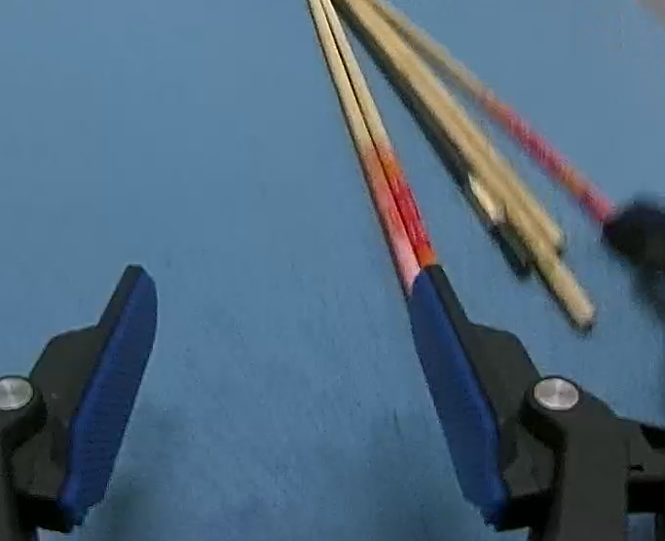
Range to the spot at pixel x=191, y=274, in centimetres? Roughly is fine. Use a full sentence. The estimated depth of the spot at pixel x=191, y=274 from the camera is 17 cm.
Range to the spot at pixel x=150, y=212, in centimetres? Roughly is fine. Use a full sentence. The estimated depth of the spot at pixel x=150, y=212 from the camera is 18 cm.
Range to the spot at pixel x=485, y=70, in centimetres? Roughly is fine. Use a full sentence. The estimated depth of the spot at pixel x=485, y=70 from the camera is 27 cm.
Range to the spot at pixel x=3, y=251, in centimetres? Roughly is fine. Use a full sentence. The estimated depth of the spot at pixel x=3, y=251 from the camera is 16 cm.
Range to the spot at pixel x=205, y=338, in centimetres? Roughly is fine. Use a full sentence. The estimated depth of the spot at pixel x=205, y=338 from the camera is 16 cm.
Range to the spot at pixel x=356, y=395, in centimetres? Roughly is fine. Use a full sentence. The estimated depth of the spot at pixel x=356, y=395 from the camera is 15 cm.
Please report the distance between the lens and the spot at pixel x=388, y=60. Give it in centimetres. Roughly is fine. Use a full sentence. In camera coordinates, the spot at pixel x=388, y=60 has a depth of 26 cm.
